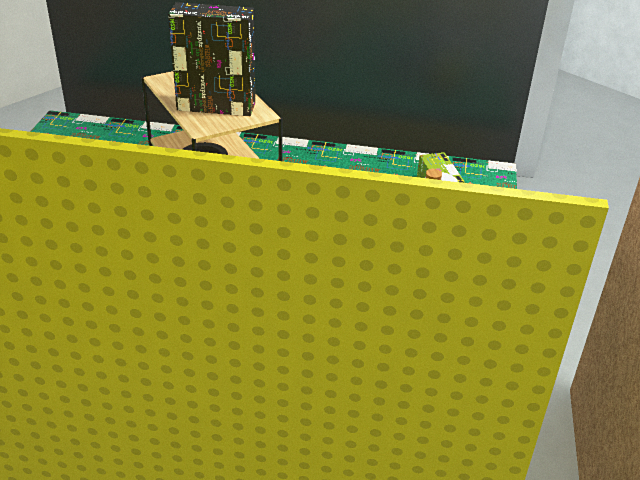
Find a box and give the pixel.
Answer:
[213, 58]

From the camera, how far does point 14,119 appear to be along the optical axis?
3843 millimetres

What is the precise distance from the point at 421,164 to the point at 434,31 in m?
0.356

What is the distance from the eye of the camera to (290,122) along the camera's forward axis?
2.280m

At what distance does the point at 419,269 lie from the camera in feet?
3.914

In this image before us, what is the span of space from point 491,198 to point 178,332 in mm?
585

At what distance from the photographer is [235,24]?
1.506 metres

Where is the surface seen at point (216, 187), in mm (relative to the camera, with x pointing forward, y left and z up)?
(1165, 151, 76)

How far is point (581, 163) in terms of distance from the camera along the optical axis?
12.105 ft

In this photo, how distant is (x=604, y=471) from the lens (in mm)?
2059

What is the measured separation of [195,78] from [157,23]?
668 mm

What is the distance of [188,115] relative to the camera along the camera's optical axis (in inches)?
63.70

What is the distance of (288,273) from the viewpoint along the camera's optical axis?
124.1 cm

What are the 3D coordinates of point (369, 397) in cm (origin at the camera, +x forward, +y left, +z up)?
(138.0, -8.5, -27.1)

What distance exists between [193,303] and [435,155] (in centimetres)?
89.2

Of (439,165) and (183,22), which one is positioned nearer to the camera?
(183,22)

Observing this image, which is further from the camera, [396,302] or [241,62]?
[241,62]

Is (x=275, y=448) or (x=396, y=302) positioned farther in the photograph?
(x=275, y=448)
